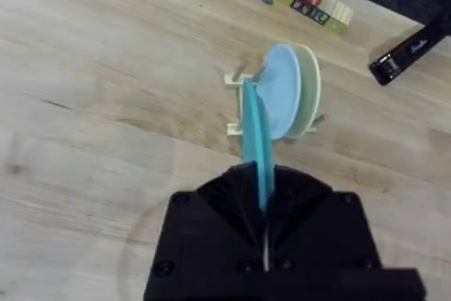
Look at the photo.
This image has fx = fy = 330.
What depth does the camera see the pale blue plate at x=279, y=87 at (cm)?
It's about 39.9 centimeters away.
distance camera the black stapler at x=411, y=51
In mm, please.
The depth is 481 millimeters.
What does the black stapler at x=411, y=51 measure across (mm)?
Looks like 34 millimeters.
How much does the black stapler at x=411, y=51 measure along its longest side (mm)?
146 millimeters or so.
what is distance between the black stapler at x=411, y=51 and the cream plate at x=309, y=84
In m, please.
That's roughly 0.200 meters.
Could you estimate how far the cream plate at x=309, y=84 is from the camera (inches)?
15.0 inches, roughly.
